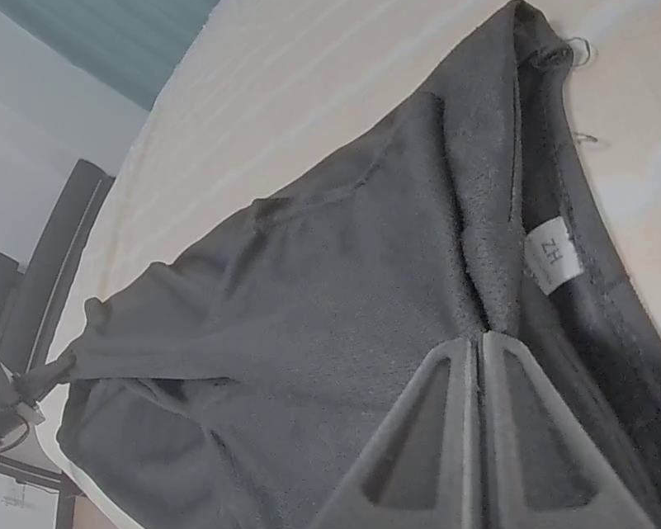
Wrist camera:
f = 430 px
Question: Estimate how far from the lens point (x=591, y=33) is. I need it in metres. A rough figure will do. Tell me briefly.
Answer: Somewhere near 0.12 m.

Question: Is distance camera to point (x=147, y=66) smaller than 1 m? Write 1 for yes and 0 for no.
Answer: 0

Question: Could you tell me how far apart point (x=583, y=228) and point (x=559, y=339) really are (metres)? A rough figure will do. Tell me briefly.
Answer: roughly 0.03 m

Question: Tell which is farther away: point (x=148, y=11) or point (x=592, y=328). Answer in a sentence.
Answer: Point (x=148, y=11) is further.

Question: 0.06 m: is point (x=583, y=228) farther than that from the camera? Write 1 for yes and 0 for no.
Answer: 1

